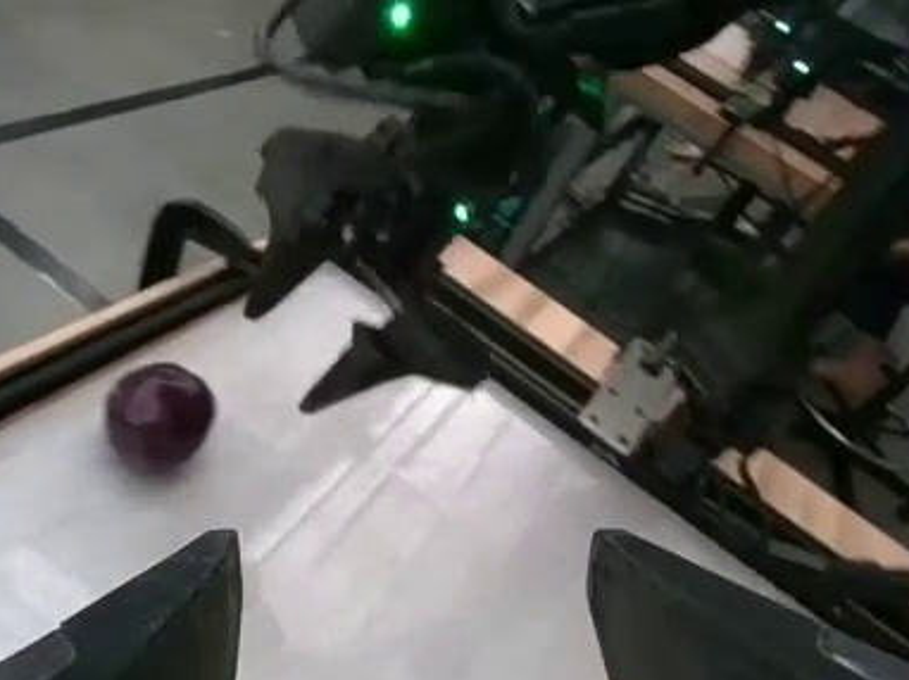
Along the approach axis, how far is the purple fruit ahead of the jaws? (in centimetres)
Approx. 34.1 cm.

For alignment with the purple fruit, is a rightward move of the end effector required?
No.

